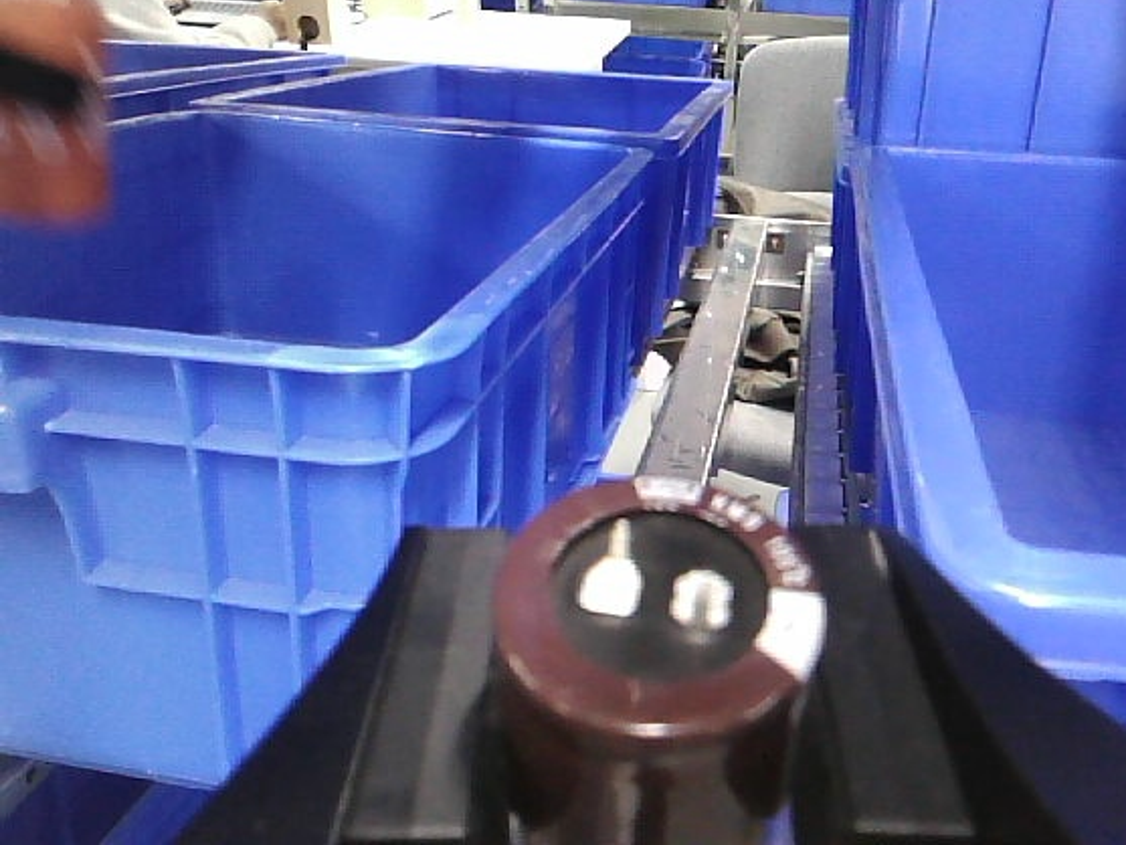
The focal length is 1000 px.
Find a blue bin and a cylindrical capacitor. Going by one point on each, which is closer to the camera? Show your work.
Blue bin: pixel (154, 77), depth ≈ 78.8 cm
Cylindrical capacitor: pixel (662, 613), depth ≈ 8.5 cm
Depths: 8.5 < 78.8
Answer: cylindrical capacitor
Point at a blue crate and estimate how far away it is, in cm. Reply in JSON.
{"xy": [249, 439], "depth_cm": 27.1}
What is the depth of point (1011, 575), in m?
0.17
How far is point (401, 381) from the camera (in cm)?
26.7
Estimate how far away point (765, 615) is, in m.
0.08
